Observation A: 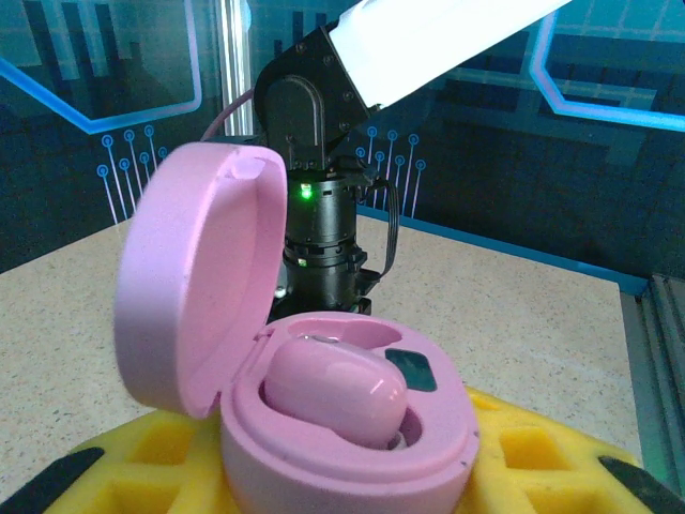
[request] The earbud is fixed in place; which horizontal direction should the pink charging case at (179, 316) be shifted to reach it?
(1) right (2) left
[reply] 1
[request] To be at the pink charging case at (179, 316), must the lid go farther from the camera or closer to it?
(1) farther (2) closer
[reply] 2
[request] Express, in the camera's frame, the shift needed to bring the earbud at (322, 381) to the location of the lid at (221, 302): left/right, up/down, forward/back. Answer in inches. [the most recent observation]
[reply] Left by 0.8 inches / up by 0.3 inches / forward by 0.9 inches.
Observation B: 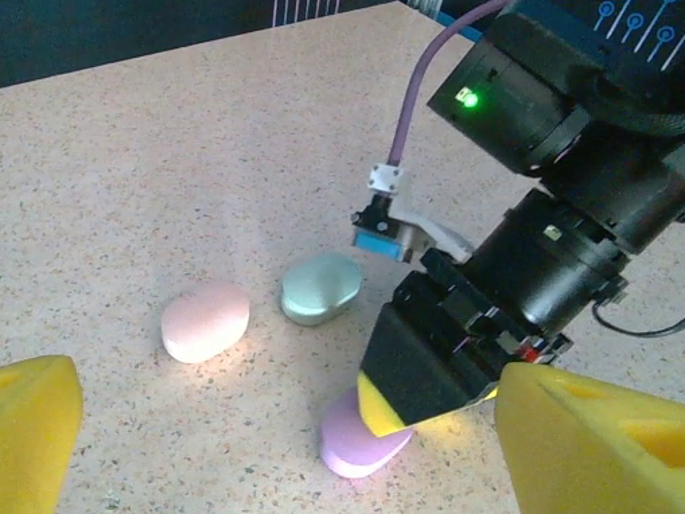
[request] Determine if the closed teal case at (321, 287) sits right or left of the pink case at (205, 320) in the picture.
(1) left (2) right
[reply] 2
